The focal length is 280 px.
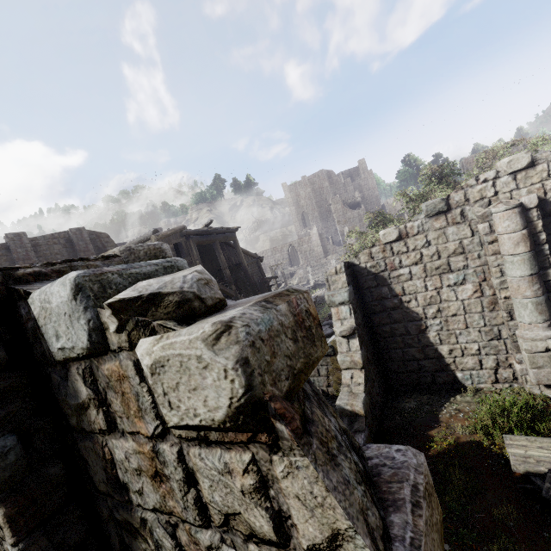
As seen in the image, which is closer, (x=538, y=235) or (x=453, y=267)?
(x=538, y=235)

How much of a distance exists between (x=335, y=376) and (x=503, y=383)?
5483mm

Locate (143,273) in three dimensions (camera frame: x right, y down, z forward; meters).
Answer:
(-0.81, -0.01, 1.70)

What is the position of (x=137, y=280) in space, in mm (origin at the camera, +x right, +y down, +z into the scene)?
(-828, 28, 1650)

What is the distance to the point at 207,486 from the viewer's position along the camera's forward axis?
1.29 meters

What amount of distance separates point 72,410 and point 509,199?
10.3 meters

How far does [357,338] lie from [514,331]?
444 centimetres

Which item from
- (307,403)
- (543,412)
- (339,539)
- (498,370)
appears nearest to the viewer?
(339,539)

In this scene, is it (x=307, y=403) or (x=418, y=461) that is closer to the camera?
(x=307, y=403)

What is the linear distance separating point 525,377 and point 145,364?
10.8 meters

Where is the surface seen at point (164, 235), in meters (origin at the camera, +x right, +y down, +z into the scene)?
(-6.30, -2.26, 15.57)

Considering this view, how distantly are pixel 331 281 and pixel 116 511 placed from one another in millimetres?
8416

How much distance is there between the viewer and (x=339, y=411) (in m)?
7.90

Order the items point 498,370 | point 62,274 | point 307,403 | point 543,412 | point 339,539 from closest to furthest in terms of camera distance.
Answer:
point 339,539 < point 307,403 < point 62,274 < point 543,412 < point 498,370

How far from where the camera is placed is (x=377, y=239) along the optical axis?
1514cm

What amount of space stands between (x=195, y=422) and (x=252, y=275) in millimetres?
24076

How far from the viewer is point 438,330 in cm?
925

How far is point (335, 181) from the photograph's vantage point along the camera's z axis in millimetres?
64500

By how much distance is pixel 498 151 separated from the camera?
1341 centimetres

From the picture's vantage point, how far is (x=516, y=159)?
24.5ft

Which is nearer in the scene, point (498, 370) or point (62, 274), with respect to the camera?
point (62, 274)

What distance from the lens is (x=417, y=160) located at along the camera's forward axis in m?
76.6

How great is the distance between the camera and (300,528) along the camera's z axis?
3.52 ft
